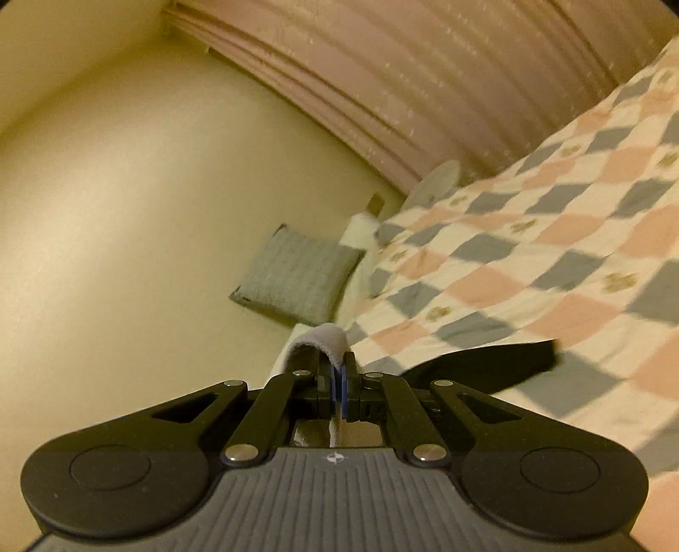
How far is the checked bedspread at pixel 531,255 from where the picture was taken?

I'd estimate 68.5cm.

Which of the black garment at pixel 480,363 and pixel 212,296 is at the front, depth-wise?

The black garment at pixel 480,363 is nearer the lens.

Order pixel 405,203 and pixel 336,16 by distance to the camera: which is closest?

Pixel 336,16 is closer.

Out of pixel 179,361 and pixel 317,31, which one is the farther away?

Farther: pixel 317,31

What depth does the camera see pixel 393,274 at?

The depth is 108.4cm.

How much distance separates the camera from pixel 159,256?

Estimated at 112.5cm.

